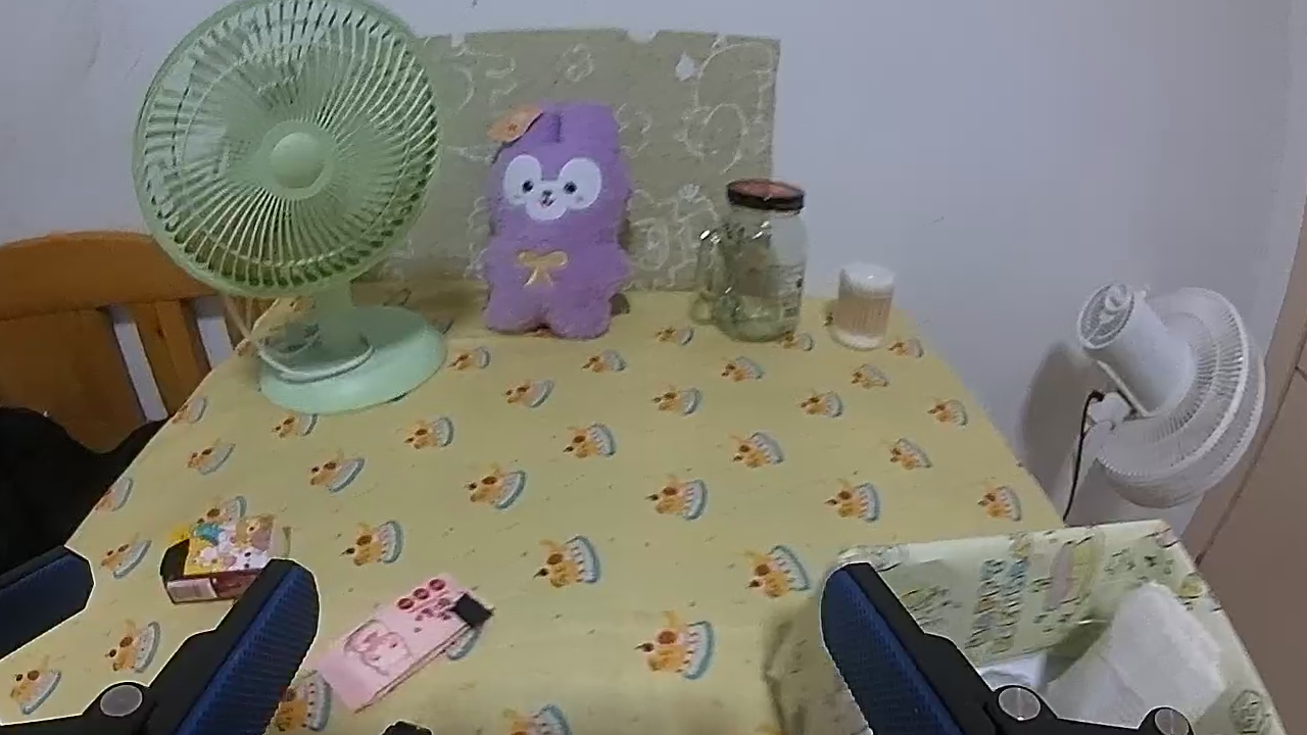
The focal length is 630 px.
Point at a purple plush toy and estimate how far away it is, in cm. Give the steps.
Position in the image: (559, 179)
Endpoints: (491, 218), (622, 221)
Apparent size = sqrt((622 - 491)^2 + (221 - 218)^2) = 131 px
Real size: about 12.3 cm
Distance from the camera = focal length * real size / apparent size = 630 * 12.3 / 131 = 59.2 cm
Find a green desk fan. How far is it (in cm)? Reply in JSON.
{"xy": [286, 129], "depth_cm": 33.8}
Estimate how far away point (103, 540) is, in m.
0.35
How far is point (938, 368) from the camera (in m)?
0.53
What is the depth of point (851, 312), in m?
0.56
